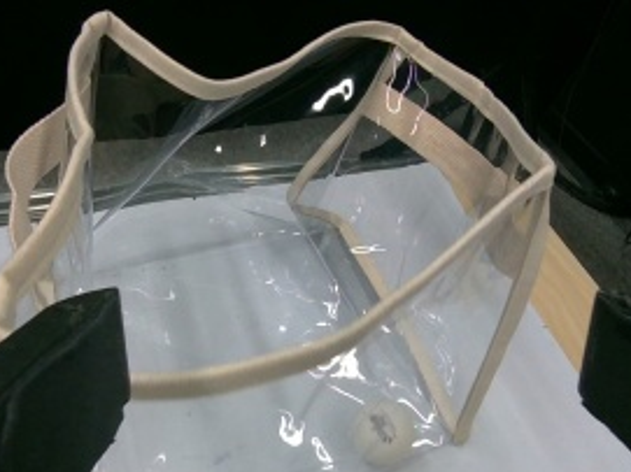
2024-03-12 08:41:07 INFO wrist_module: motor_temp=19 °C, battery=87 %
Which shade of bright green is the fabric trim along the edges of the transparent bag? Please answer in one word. Beige
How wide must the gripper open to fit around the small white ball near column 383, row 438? 1.6 inches.
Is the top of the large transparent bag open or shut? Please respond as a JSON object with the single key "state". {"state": "open"}
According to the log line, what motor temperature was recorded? The recorded motor temperature was 19 °C.
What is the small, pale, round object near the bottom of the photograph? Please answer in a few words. A small white ball
